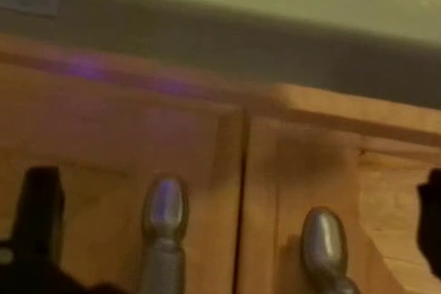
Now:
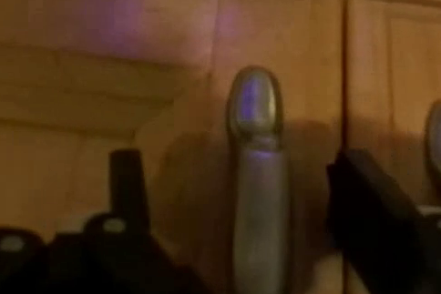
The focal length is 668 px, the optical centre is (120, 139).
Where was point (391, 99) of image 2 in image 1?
[277, 205]
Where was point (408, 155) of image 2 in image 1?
[287, 253]
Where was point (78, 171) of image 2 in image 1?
hidden
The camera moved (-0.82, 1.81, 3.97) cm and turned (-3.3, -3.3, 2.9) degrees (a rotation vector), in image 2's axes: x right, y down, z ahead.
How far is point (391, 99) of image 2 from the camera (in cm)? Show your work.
Same point in image 1: (277, 205)
Lens distortion: small
Without the rotation = (277, 205) rotated by (3.3, 3.3, -2.9) degrees = (320, 158)
Shift in x = 320 - 391 = -71 px
Pixels from centre = 320 - 120 = 200 px
Depth = (focal length × move right - pixels from centre × move ahead) / shift = (668 × (-0.82) - 200 × 3.97) / (-71) = (-547.76 - 794) / (-71) = -1341.76 / (-71) = 18.9 cm
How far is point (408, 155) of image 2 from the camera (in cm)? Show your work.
Same point in image 1: (287, 253)
Lens distortion: small
Without the rotation = (287, 253) rotated by (3.3, 3.3, -2.9) degrees = (332, 206)
Shift in x = 332 - 408 = -76 px
Pixels from centre = 332 - 120 = 212 px
Depth = (focal length × move right - pixels from centre × move ahead) / shift = (668 × (-0.82) - 212 × 3.97) / (-76) = (-547.76 - 841.64) / (-76) = -1389.4 / (-76) = 18.3 cm
